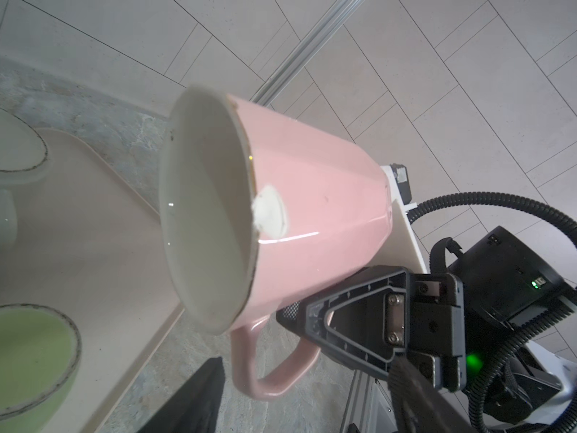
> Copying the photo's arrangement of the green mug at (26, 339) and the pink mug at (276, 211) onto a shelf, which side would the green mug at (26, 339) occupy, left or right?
left
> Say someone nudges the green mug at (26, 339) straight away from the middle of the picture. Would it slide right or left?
left
